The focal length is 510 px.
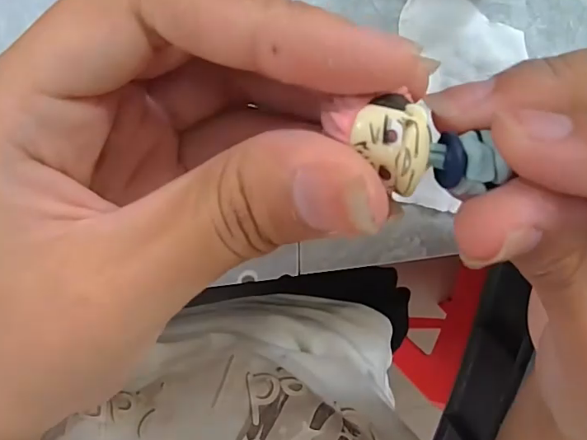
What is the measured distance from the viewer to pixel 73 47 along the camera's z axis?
68mm

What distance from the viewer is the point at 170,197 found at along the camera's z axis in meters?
0.08

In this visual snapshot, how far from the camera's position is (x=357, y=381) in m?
0.29

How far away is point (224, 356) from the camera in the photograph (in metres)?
0.24

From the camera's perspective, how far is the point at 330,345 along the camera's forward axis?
307 mm

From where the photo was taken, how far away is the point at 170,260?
79 millimetres
